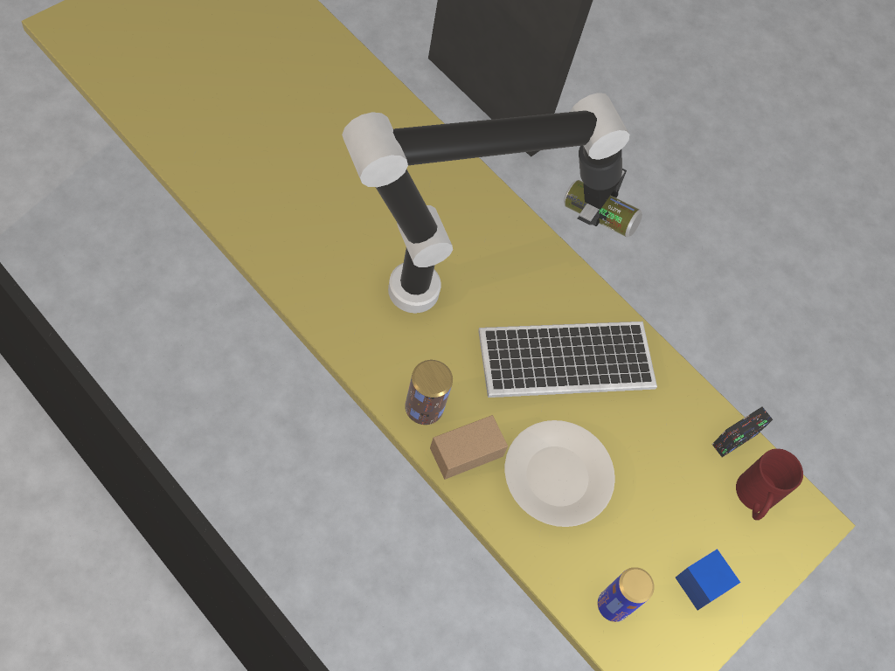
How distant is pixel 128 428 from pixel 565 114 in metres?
0.796

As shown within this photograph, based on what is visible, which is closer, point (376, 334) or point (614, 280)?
point (376, 334)

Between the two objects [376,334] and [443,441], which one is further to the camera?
[376,334]

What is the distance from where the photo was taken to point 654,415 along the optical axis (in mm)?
1831

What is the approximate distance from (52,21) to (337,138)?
610mm

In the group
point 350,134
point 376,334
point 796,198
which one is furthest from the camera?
point 796,198

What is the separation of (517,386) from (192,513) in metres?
0.600

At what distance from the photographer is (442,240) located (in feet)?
5.528

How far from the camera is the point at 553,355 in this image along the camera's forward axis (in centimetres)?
184.0

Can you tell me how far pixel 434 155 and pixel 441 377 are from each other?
1.224ft

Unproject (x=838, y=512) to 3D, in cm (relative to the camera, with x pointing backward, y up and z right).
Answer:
(-179.2, -30.1, 66.4)

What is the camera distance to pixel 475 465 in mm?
1730

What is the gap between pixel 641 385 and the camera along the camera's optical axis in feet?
6.032

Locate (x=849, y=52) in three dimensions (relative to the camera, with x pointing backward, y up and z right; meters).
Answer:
(-3.216, 0.862, 1.224)

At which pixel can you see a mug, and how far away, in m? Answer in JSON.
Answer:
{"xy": [776, 473], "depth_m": 1.777}

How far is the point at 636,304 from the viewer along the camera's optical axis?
8.860ft

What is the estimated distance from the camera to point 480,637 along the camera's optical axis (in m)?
2.262

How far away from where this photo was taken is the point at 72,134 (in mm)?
2716
